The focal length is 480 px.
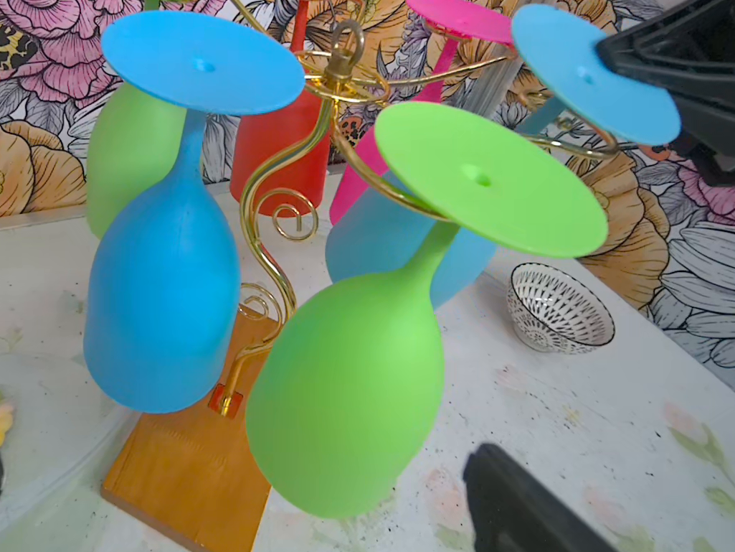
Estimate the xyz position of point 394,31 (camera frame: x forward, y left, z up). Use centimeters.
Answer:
(71.8, -3.5, 34.0)

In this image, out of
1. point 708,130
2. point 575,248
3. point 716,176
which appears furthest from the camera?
point 716,176

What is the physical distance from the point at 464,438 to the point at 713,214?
0.492 metres

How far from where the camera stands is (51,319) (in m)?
0.432

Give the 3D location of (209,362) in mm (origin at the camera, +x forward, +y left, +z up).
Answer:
(240, 81, -41)

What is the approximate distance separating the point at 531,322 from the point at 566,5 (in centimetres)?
51.6

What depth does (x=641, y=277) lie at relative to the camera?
0.880m

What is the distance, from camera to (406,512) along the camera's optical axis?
0.470 meters

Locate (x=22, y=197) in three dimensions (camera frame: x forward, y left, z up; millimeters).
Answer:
(502, 420, 85)

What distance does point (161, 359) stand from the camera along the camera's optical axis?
21.6 centimetres

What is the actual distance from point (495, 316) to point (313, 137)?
1.550 ft

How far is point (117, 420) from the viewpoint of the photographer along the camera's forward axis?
403 mm

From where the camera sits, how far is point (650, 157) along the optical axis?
82.5cm

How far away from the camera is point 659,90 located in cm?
23.9

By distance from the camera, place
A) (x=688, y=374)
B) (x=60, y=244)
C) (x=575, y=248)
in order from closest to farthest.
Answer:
(x=575, y=248)
(x=60, y=244)
(x=688, y=374)

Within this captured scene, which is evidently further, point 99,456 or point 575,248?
point 99,456

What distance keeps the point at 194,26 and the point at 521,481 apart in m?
0.173

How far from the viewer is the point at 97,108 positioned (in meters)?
0.490

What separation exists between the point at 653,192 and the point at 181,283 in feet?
2.630

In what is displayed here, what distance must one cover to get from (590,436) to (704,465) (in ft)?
0.400

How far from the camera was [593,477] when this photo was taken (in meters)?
0.580

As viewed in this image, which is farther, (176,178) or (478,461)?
(176,178)

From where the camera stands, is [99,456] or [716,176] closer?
[716,176]
